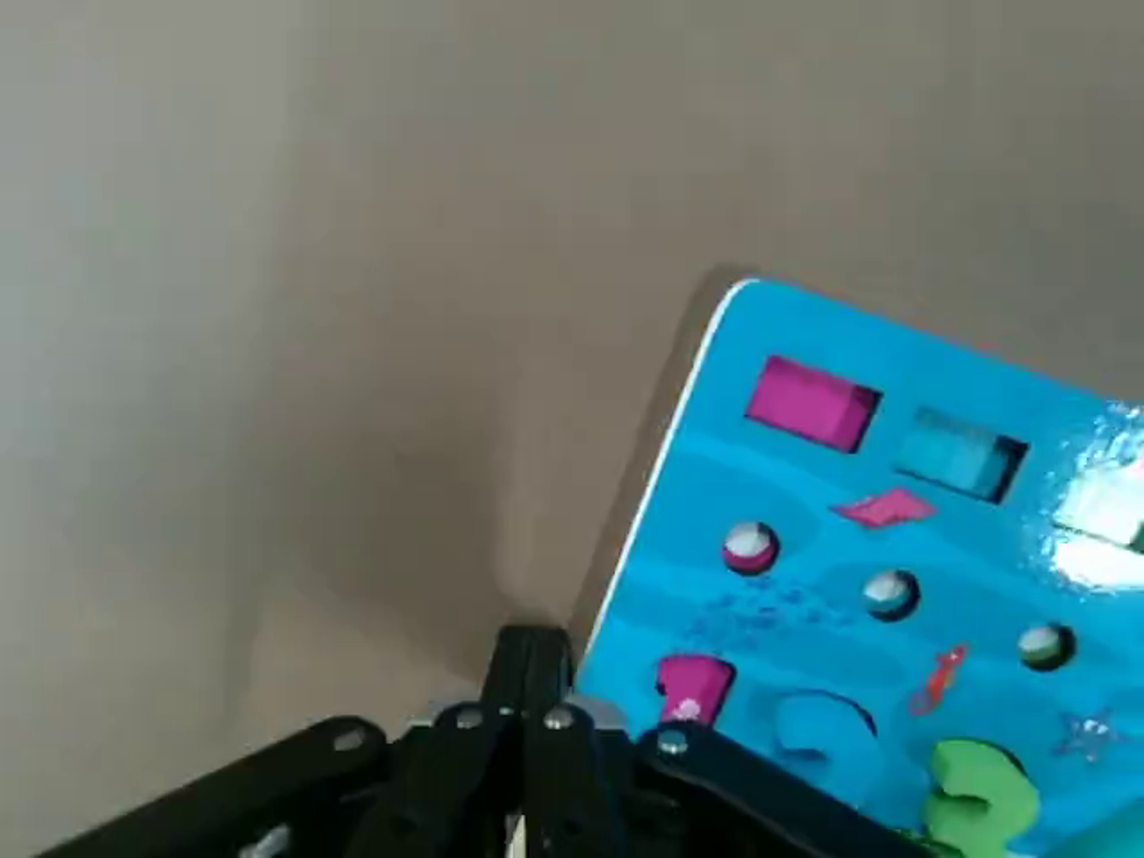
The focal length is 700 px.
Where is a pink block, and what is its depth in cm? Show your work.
Position in the image: (819, 406)
Opposite edges: (758, 384), (867, 423)
Apparent size = sqrt((867 - 758)^2 + (423 - 384)^2) = 116 px
True size ≈ 2.5 cm
Depth = focal length * true size / apparent size = 700 * 2.5 / 116 = 15.1 cm
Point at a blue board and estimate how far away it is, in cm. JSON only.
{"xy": [1030, 544], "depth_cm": 15.2}
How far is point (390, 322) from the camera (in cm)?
14.7
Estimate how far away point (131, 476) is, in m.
0.16
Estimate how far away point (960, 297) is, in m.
0.14
